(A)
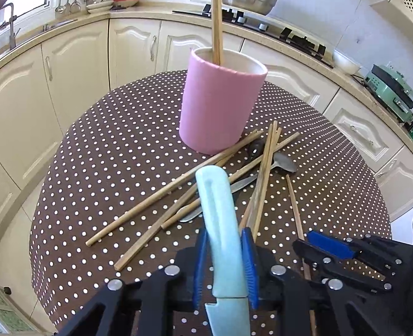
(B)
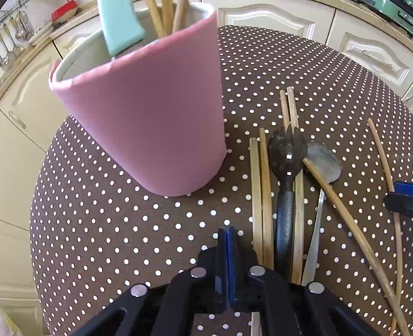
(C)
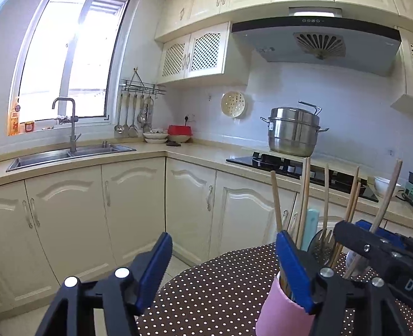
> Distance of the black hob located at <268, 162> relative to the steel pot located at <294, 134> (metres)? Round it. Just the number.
0.20
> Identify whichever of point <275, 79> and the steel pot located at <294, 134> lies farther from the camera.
point <275, 79>
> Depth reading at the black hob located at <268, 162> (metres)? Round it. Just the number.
0.95
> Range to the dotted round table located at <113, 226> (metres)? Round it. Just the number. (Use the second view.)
0.13
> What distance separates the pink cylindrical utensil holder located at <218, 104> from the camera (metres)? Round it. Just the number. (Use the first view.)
0.17
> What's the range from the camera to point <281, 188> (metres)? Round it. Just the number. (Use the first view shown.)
0.22
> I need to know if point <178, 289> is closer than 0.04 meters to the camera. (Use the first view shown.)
Nope
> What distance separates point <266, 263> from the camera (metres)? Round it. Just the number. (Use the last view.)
0.34
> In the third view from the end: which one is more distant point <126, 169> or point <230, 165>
point <230, 165>
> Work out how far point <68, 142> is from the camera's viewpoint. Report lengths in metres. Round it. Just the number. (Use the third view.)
1.08
